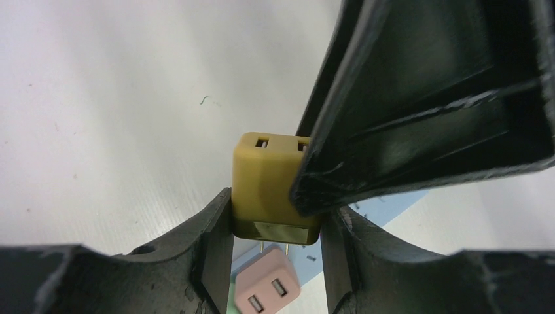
how far past the surface at (466, 176) is the boxy mustard-yellow plastic plug near (271, 177), depth-wise
(Unit: cm) Round it. Spell it out.
Three centimetres
What's the range from the camera to the surface at (260, 90), in cm? Round it. Spell it out.
Twenty-six centimetres
Find the distance between the boxy mustard-yellow plastic plug near (271, 177) and the surface at (440, 180). (Unit: cm) Round it. Spell it out.
Six centimetres
hey which is further back, the surface at (464, 214) or the surface at (440, 180)
The surface at (464, 214)
Of the surface at (4, 131) and the surface at (309, 183), which is a longer way from the camera?
The surface at (4, 131)
Tell me how far into the scene the surface at (437, 34) sits, measured from the camera. (Unit: cm) Round it. Spell it out.
Seven centimetres
